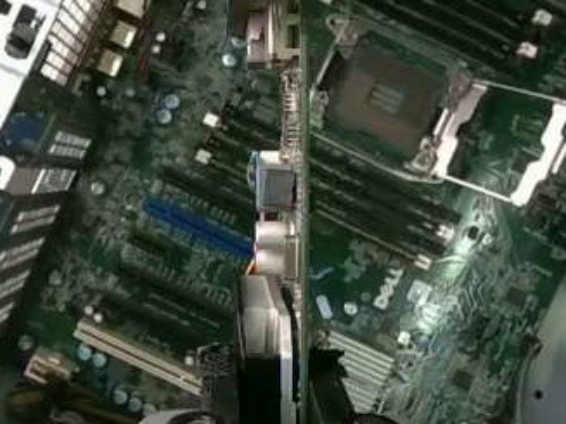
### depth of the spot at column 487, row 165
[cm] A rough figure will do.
41 centimeters

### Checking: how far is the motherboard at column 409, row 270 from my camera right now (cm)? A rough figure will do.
41 centimeters

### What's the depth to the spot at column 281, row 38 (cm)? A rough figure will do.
14 centimeters

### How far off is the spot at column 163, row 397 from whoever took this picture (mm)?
402 millimeters

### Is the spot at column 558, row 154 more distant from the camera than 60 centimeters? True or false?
false

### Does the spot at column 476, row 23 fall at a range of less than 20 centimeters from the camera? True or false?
false

